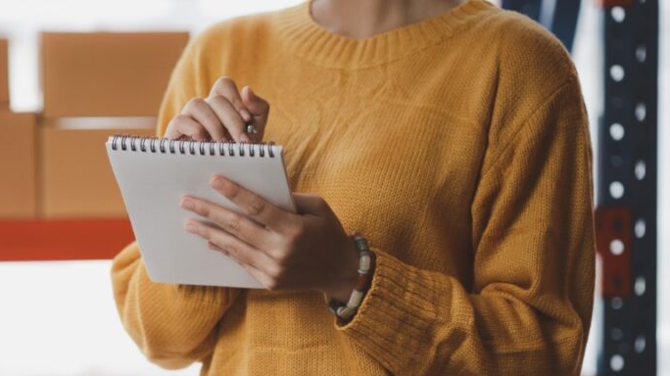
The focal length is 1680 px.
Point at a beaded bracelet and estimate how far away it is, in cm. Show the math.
Location: (360, 281)
Edges: (343, 320), (366, 240)
Size in pixels = sqrt((366 - 343)^2 + (320 - 240)^2) = 83 px
Actual size ≈ 7.5 cm
Depth = focal length * actual size / size in pixels = 1680 * 7.5 / 83 = 151.8 cm
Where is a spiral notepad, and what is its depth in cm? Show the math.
Location: (191, 176)
Edges: (124, 201), (291, 199)
Size in pixels = sqrt((291 - 124)^2 + (201 - 199)^2) = 167 px
Actual size ≈ 14.9 cm
Depth = focal length * actual size / size in pixels = 1680 * 14.9 / 167 = 149.9 cm
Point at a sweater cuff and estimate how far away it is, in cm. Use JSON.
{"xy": [399, 316], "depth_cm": 150.5}
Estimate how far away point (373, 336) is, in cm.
150.8
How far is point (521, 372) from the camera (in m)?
1.548
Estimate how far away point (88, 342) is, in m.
2.917
